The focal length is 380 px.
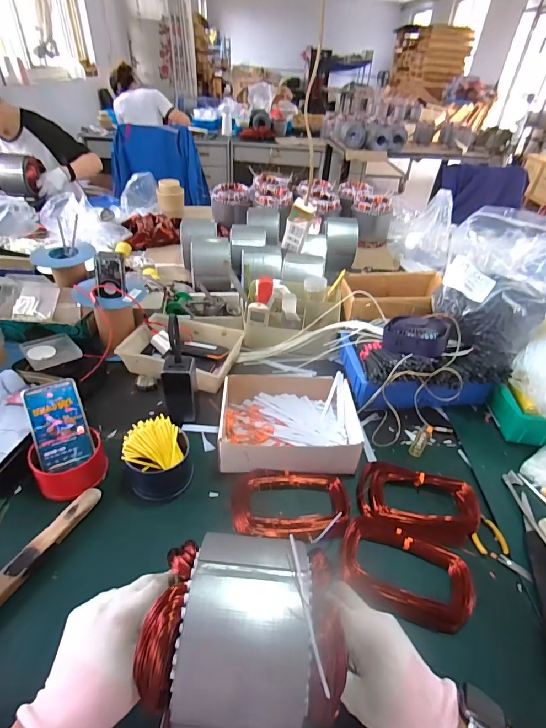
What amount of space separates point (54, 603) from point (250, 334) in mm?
610

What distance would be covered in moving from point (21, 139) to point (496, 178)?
2444 millimetres

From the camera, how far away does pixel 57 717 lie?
0.29 m

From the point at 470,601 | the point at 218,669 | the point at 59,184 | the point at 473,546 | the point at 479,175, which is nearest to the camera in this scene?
the point at 218,669

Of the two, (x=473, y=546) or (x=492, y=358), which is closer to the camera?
(x=473, y=546)

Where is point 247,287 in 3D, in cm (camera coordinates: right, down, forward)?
(-6.4, -19.5, 95.8)

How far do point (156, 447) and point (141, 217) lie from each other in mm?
1116

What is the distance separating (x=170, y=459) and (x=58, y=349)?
428 millimetres

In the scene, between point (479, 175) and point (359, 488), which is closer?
point (359, 488)

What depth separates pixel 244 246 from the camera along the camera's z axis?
114.1cm

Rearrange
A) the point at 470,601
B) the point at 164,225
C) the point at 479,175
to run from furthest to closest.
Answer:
the point at 479,175 → the point at 164,225 → the point at 470,601

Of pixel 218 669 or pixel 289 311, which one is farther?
pixel 289 311

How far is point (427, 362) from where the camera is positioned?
0.71m

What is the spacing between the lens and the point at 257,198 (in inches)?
56.26

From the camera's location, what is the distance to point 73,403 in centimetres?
62.7

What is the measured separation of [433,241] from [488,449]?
2.705 feet

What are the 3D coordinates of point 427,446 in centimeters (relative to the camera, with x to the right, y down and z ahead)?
(30.1, 16.1, 73.3)

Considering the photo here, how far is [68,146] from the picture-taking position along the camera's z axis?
5.713 ft

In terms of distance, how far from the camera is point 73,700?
29.6 cm

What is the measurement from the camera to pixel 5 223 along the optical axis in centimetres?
128.1

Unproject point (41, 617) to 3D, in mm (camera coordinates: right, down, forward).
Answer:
(-296, 324, 480)

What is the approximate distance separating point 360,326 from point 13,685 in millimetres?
800

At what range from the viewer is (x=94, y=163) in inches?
67.44
